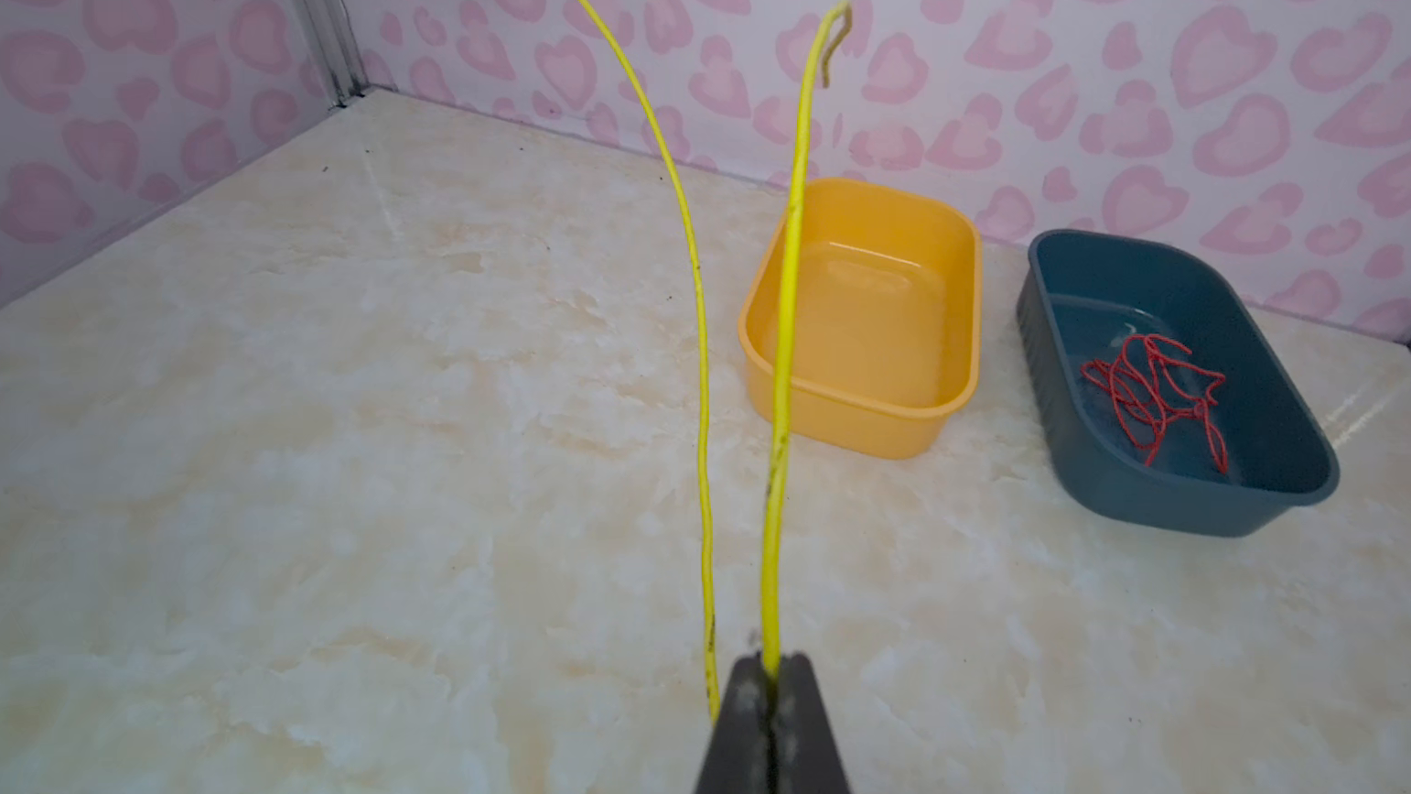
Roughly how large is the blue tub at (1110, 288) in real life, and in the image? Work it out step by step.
Real span ≈ 25.3 cm
Edge pixels: (1052, 230), (1239, 535)
Span in pixels = √((1239 − 1052)² + (535 − 230)²) = 358 px
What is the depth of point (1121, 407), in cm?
48.2
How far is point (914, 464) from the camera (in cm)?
43.1
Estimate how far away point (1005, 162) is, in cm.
61.3
